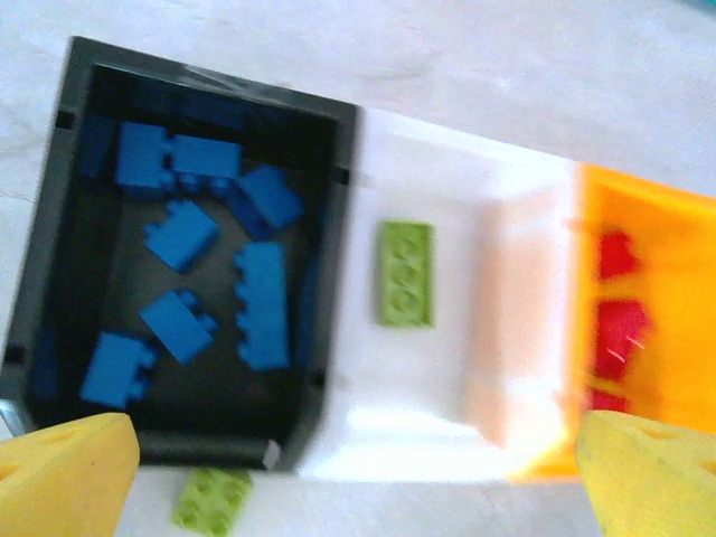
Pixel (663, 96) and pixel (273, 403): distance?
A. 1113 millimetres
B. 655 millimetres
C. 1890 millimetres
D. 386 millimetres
D

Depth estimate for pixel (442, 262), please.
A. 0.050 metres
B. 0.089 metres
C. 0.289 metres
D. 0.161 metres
C

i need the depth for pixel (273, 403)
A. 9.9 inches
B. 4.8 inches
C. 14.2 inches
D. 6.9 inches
A

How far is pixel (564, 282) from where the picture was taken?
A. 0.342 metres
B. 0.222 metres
B

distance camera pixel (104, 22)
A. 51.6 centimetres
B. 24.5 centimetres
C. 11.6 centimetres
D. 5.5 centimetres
B

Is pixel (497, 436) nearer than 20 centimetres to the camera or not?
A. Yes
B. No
B

